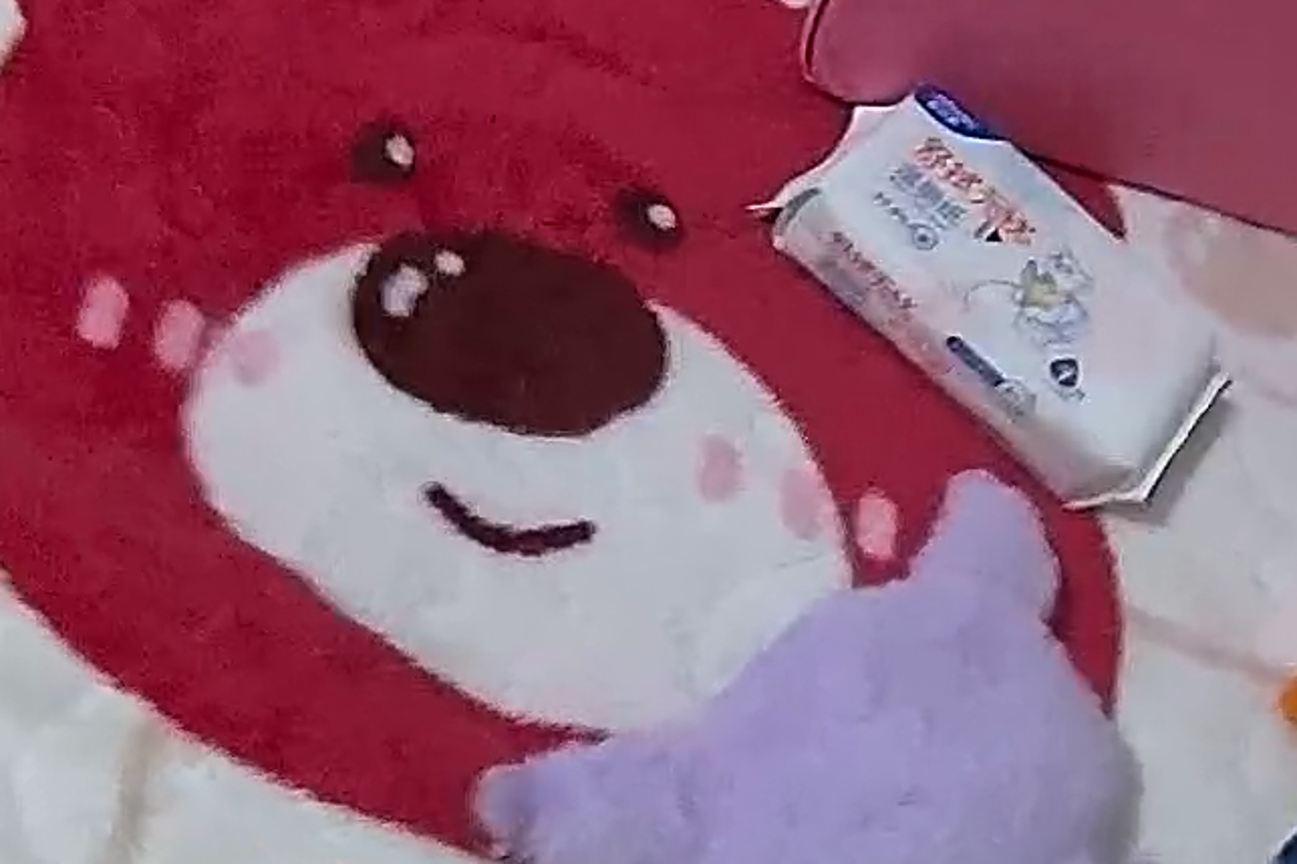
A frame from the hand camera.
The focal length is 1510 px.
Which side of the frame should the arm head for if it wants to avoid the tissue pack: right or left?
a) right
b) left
b) left
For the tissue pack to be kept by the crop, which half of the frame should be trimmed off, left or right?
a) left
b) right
a) left
